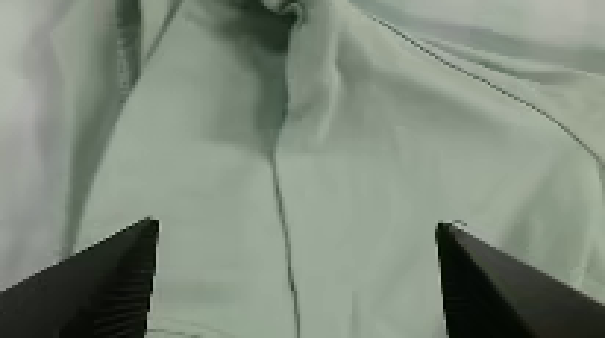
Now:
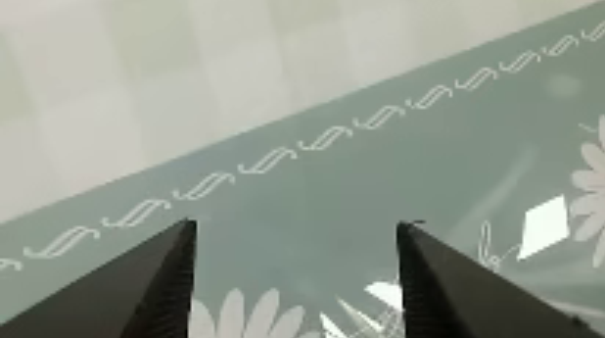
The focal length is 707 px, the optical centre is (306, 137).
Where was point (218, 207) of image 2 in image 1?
out of view
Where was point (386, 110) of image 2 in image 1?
out of view
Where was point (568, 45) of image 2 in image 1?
out of view
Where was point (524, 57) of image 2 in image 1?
out of view
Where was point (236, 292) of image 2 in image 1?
out of view
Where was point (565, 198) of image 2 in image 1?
out of view
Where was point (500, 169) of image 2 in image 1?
out of view
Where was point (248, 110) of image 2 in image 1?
out of view
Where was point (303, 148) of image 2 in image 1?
out of view
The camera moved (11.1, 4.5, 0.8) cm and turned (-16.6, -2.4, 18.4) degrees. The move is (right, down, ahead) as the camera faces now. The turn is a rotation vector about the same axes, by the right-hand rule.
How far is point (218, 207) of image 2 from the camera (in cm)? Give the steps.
In image 1: out of view, so can't triangulate
Estimated depth: about 34.1 cm
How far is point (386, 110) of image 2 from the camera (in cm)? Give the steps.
In image 1: out of view, so can't triangulate
Estimated depth: about 37.9 cm
